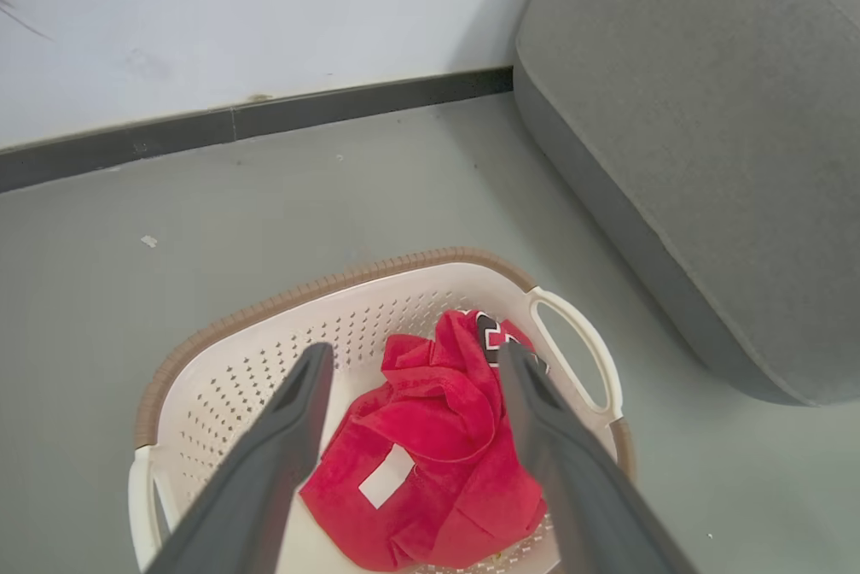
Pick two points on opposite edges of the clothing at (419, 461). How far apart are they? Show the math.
Real size ≈ 16.8 cm
Edges: (407, 335), (429, 562)
Size in pixels = √((429 − 407)² + (562 − 335)²) = 228 px
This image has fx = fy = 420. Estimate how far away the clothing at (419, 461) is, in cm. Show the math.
Distance = focal length × real size ÷ size in pixels = 420 × 16.8 ÷ 228 = 30.9 cm
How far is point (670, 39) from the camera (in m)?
0.369
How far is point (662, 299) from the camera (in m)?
0.506
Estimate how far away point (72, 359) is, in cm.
35.6
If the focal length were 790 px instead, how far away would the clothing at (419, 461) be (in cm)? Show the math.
Distance = focal length × real size ÷ size in pixels = 790 × 16.8 ÷ 228 = 58.2 cm
